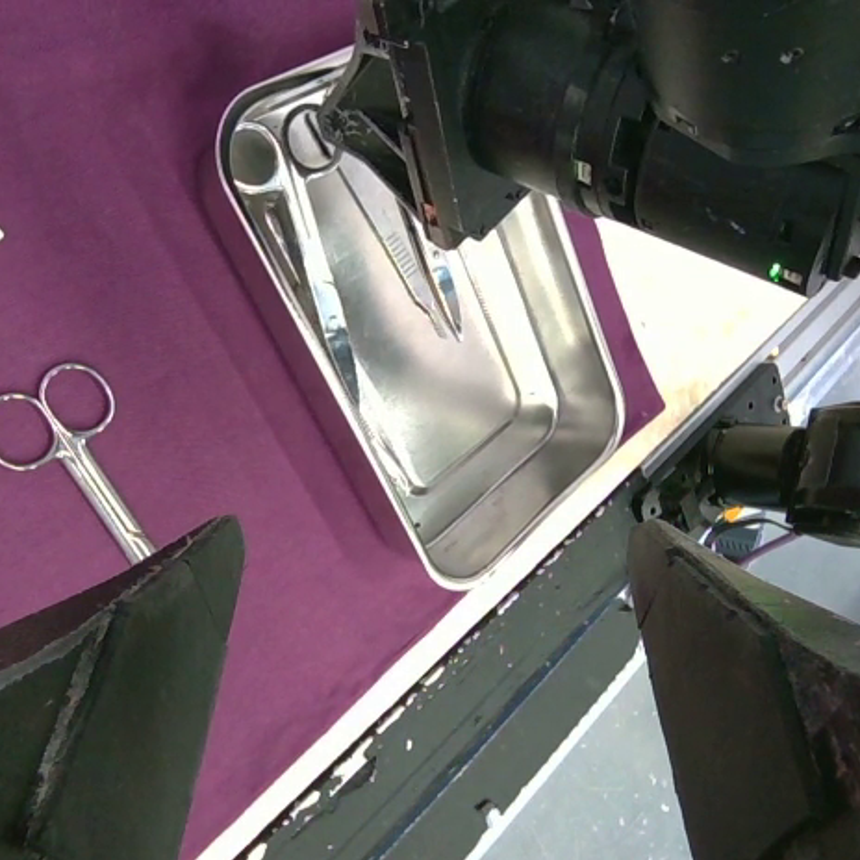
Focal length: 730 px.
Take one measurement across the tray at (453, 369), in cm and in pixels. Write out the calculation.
True size ≈ 24.0 cm
Edges: (308, 67), (543, 516)
Size in the image = √((543 - 308)² + (516 - 67)²) = 507 px
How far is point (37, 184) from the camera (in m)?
0.263
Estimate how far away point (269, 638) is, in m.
0.340
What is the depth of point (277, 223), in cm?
32.1
